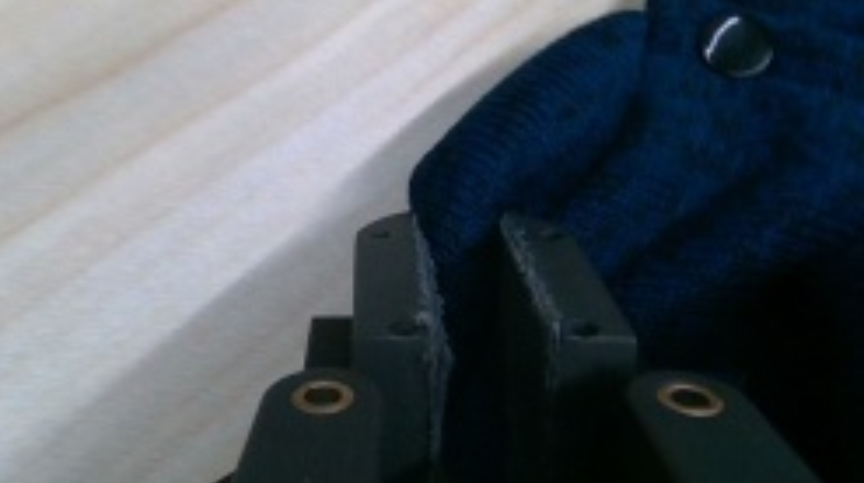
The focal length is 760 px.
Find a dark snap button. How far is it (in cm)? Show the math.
Location: (732, 36)
Edges: (704, 45), (771, 45)
Size in pixels = 771 - 704 = 67 px
True size ~ 1.1 cm
Depth = focal length * true size / size in pixels = 760 * 1.1 / 67 = 12.5 cm
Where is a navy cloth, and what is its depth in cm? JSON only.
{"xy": [848, 218], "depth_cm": 9.6}
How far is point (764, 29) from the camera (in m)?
0.12
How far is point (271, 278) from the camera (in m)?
0.12
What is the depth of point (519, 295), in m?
0.09
